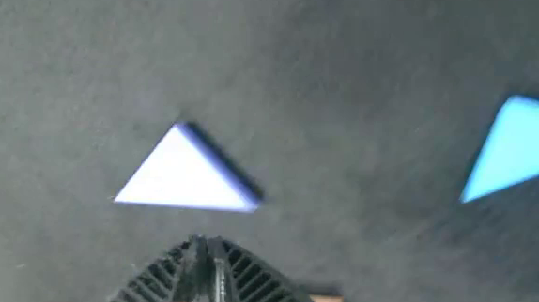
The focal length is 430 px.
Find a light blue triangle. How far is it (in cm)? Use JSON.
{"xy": [506, 149], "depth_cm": 14.2}
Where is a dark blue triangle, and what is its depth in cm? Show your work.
Location: (187, 173)
Edges: (188, 208), (194, 125)
Apparent size = √((194 - 188)² + (208 - 125)²) = 83 px
True size ≈ 3.8 cm
Distance from the camera = focal length × true size / apparent size = 430 × 3.8 / 83 = 19.7 cm
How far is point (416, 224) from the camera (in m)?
0.165
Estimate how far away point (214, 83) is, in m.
0.181
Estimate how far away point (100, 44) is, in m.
0.195
